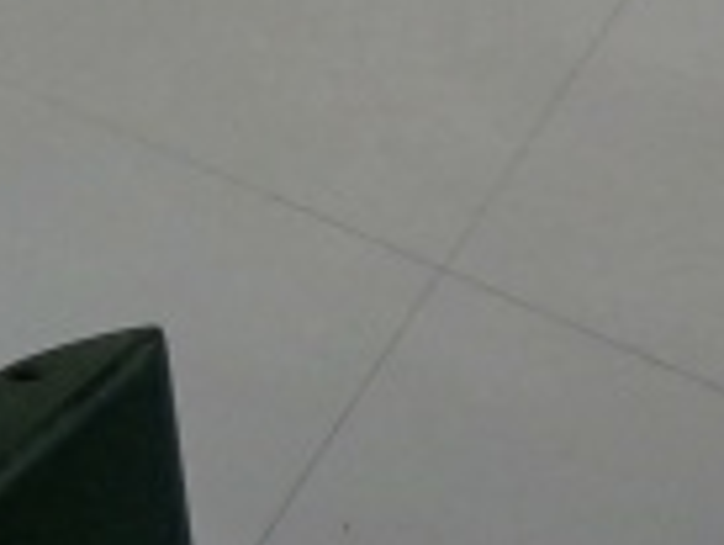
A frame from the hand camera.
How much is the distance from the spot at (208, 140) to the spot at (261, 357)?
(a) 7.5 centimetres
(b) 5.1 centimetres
b
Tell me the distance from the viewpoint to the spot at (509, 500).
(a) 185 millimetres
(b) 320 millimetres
a
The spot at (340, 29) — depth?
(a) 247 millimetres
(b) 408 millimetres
a
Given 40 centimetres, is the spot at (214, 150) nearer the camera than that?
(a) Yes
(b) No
a
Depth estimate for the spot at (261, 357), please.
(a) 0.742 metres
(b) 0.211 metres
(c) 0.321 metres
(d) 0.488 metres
b
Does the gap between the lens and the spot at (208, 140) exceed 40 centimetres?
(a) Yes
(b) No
b
